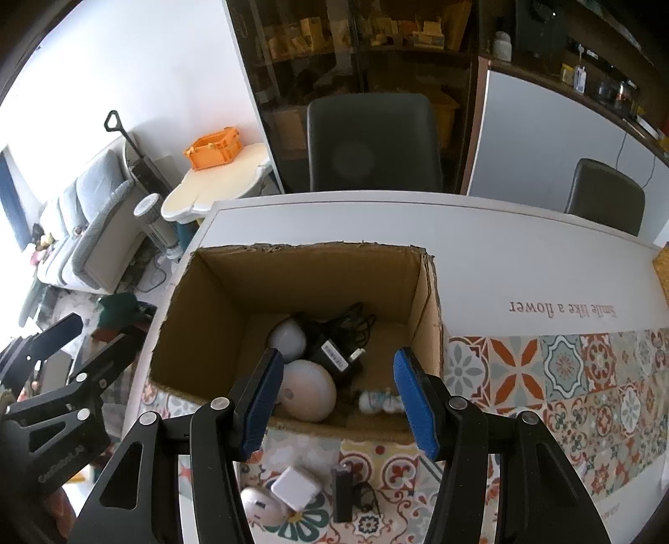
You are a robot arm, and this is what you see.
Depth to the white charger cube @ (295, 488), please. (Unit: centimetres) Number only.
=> 21.1
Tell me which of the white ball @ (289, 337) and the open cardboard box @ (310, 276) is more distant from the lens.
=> white ball
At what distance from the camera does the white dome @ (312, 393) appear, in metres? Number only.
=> 0.245
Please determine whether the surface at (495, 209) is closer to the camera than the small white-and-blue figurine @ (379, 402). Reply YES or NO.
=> NO.
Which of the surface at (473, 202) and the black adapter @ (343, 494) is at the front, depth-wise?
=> black adapter @ (343, 494)
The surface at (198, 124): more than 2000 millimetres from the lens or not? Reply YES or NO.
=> NO.
